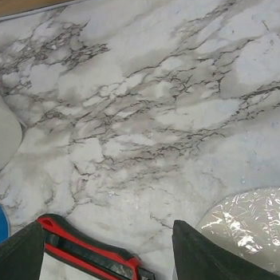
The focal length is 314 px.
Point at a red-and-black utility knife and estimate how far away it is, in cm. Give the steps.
Pixel: (93, 254)
Endpoints: (85, 273), (101, 243)
Span in the image = √((101 − 85)² + (273 − 243)²) = 34 px
Physical span ≈ 3.2 cm
Distance = focal length × physical span / span in the image = 314 × 3.2 / 34 = 29.6 cm
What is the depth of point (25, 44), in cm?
43.0
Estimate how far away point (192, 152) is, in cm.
27.7
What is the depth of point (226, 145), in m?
0.262
